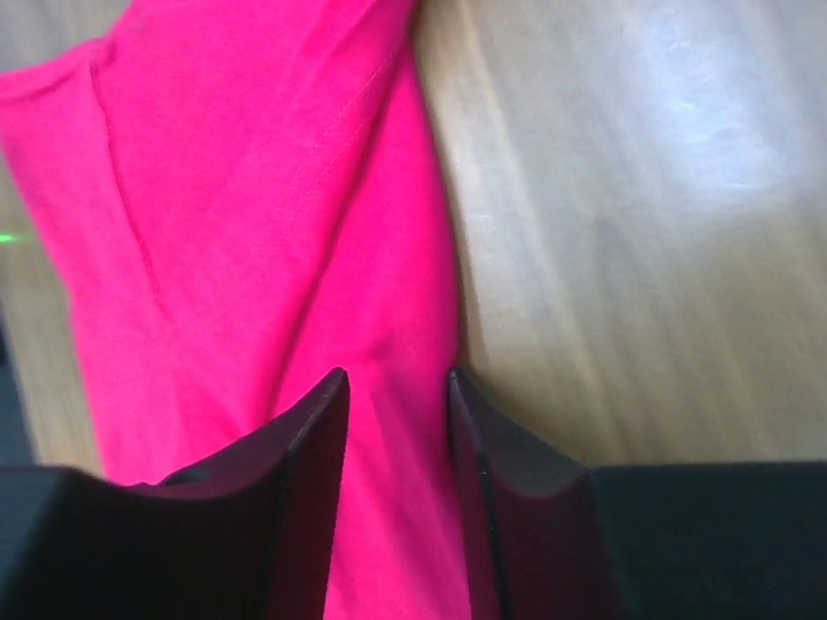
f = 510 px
- I'm aiming for the pink t-shirt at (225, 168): left or right from here?
- Confirmed: left.
- Advance the TCP 0.04 metres along its approach direction: would it remain short of the pink t-shirt? (yes/no)
- Yes
